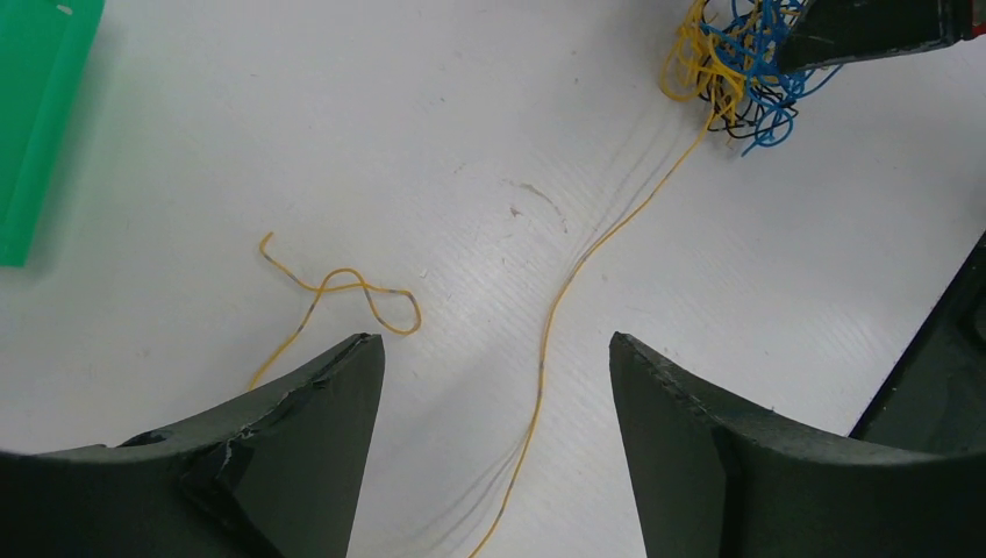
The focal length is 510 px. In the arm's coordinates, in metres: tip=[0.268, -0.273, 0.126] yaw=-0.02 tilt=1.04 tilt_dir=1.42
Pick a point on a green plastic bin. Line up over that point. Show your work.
Green plastic bin: at (45, 26)
Where the gripper would land: (453, 350)
Error right in the picture ~ -0.164 m
Error up in the picture ~ 0.123 m
Picture right, in the arm's axes = (cos(yaw), sin(yaw)) = (cos(-0.02), sin(-0.02)) = (1.000, -0.020)
Picture up, in the arm's axes = (-sin(yaw), cos(yaw)) = (0.020, 1.000)
Move = error right * picture right + error up * picture up = -0.164 * (1.000, -0.020) + 0.123 * (0.020, 1.000) = (-0.162, 0.126) m
Target = tip + move = (0.268, -0.273) + (-0.162, 0.126) = (0.106, -0.147) m
Distance to move = sqrt((-0.162)**2 + 0.126**2) = 0.205 m
Lined up to begin with (within 0.02 m)? 0.205 >= 0.02, so no
